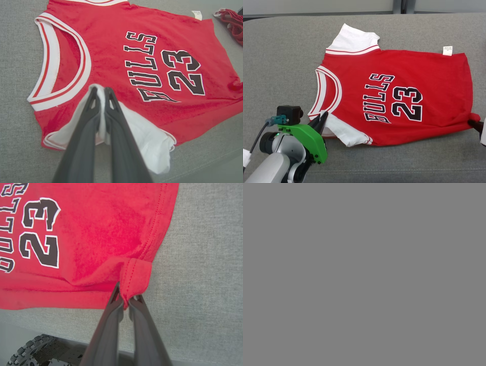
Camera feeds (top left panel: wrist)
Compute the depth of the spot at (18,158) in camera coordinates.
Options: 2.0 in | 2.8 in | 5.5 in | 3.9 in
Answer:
5.5 in
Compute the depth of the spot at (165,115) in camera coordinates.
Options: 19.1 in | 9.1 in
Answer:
9.1 in
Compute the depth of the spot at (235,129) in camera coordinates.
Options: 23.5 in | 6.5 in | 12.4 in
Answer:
12.4 in
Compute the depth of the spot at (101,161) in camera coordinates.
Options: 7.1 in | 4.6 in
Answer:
7.1 in
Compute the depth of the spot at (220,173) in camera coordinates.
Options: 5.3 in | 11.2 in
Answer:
11.2 in
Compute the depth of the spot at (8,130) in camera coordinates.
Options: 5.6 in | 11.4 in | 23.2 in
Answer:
5.6 in
